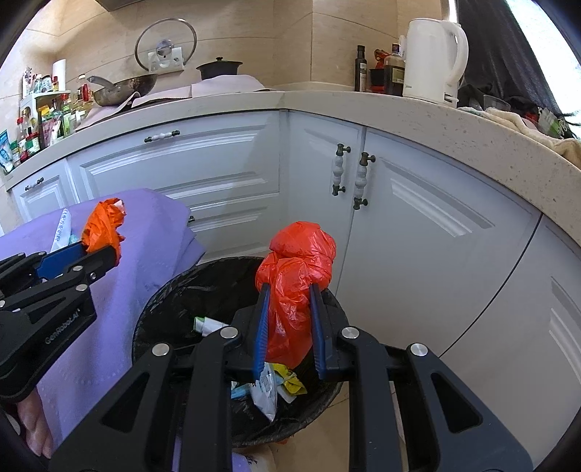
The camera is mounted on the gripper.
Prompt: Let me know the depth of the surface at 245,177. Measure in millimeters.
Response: 753

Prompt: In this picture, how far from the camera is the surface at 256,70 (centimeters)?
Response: 96.7

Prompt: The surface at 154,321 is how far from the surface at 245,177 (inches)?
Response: 23.3

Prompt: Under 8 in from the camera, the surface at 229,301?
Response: no

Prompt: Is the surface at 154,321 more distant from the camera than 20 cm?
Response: yes

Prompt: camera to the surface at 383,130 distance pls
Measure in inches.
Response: 11.9

